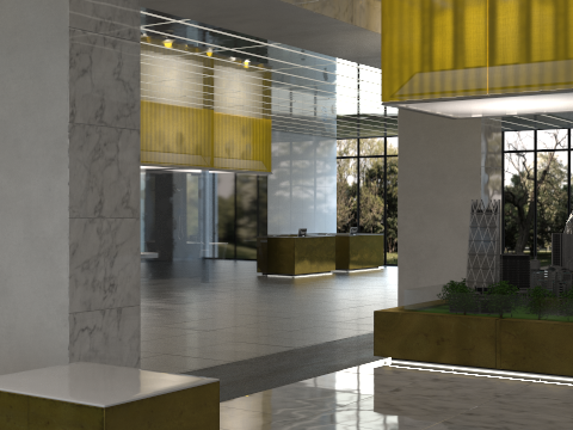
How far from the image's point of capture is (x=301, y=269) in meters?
41.3

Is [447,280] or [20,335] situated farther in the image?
[447,280]

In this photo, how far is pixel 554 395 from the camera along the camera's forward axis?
15.6m

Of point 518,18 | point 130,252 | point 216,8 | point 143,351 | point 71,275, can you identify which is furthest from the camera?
point 143,351

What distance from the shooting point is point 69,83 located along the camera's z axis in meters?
10.6

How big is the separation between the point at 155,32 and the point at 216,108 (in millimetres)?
15169

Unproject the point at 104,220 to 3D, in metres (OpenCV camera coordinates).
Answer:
(-1.89, 0.06, 11.17)

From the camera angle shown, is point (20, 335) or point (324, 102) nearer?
point (20, 335)

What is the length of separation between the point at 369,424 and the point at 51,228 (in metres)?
4.43

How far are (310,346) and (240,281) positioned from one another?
58.9 feet

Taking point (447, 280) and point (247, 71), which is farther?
point (247, 71)

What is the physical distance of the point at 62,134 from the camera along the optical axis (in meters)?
10.6

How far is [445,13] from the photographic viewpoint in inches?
678

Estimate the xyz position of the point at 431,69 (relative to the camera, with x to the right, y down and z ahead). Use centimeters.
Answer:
(208, -222, 1730)

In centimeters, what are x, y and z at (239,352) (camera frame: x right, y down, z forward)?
(-80, 238, 1838)

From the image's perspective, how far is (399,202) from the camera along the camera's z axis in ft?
77.9

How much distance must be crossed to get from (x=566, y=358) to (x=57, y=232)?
890 cm

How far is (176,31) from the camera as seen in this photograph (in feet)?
65.9

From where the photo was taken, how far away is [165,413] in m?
7.39

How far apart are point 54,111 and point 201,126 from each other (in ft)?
80.7

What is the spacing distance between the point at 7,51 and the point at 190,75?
15905 mm

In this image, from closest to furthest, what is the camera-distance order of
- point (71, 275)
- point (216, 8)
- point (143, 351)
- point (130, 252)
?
1. point (71, 275)
2. point (130, 252)
3. point (216, 8)
4. point (143, 351)

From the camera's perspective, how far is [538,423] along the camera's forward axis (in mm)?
13464
